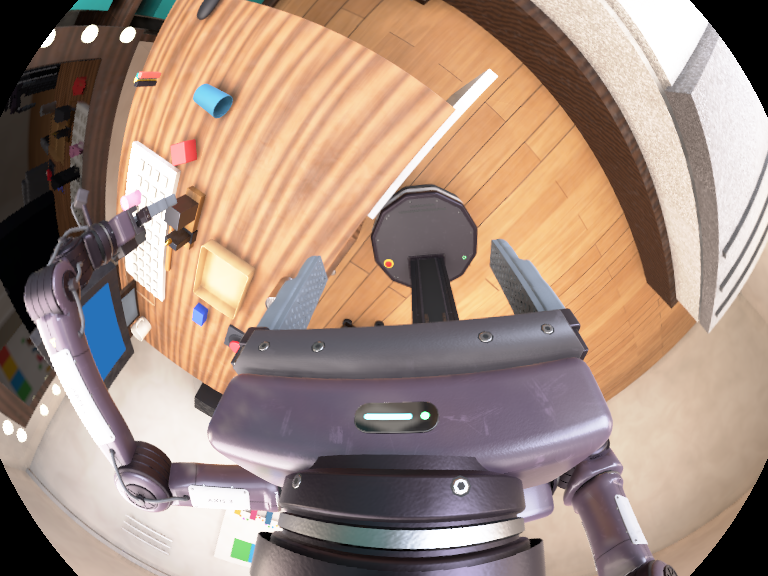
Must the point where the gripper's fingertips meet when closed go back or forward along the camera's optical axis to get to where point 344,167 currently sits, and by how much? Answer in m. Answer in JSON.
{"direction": "forward", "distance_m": 0.351}

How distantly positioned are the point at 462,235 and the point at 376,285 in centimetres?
69.6

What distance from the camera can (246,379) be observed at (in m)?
0.07

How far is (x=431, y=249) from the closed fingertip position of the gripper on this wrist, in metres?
1.05

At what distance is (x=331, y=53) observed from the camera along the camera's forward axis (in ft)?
1.18

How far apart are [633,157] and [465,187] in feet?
3.02

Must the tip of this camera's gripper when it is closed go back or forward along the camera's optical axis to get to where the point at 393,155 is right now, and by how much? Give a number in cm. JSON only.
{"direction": "forward", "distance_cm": 33.0}

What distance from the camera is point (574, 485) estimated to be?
208mm

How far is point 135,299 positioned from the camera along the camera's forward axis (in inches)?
31.59

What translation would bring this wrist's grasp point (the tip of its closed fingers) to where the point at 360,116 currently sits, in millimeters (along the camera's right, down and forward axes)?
(-64, -341, 284)

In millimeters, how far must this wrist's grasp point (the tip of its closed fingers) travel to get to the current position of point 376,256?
1071

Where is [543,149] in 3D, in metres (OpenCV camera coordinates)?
(0.872, -0.757, 1.047)

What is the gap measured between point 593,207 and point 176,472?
81.18 inches

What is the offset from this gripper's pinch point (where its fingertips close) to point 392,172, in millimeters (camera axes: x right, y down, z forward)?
(4, -234, 352)

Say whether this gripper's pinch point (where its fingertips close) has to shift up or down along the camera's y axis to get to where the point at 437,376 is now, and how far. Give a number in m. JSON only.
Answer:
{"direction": "down", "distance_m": 0.041}

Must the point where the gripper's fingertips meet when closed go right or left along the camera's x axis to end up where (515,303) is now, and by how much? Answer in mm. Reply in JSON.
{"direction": "right", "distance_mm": 52}

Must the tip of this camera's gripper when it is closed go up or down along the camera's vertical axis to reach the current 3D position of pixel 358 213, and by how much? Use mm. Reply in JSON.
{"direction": "up", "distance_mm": 156}

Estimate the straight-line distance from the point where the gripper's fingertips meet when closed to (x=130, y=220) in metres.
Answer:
0.43

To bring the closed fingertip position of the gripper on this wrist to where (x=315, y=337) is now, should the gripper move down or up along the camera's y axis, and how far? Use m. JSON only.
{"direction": "down", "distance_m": 0.034}

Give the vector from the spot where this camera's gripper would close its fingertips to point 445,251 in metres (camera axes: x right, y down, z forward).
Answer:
(0.280, -0.156, 1.017)
